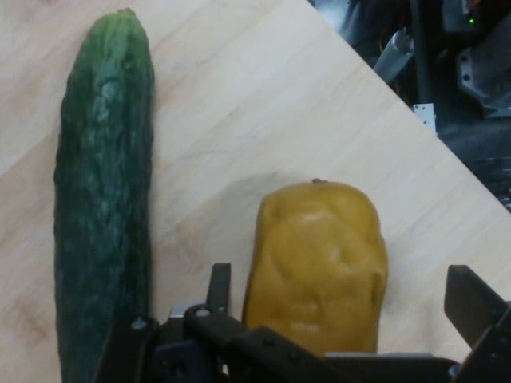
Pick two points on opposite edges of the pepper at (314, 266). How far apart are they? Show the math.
Real size: about 5.1 cm
Endpoints: (253, 257), (387, 278)
Size in pixels = sqrt((387 - 253)^2 + (278 - 257)^2) = 136 px
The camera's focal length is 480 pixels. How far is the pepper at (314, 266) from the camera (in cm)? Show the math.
Depth = focal length * real size / size in pixels = 480 * 5.1 / 136 = 18.0 cm
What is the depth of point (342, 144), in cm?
23.5
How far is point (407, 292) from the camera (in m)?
0.228
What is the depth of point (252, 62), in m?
0.238
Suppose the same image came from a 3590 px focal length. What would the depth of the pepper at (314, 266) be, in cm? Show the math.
Depth = focal length * real size / size in pixels = 3590 * 5.1 / 136 = 134.6 cm
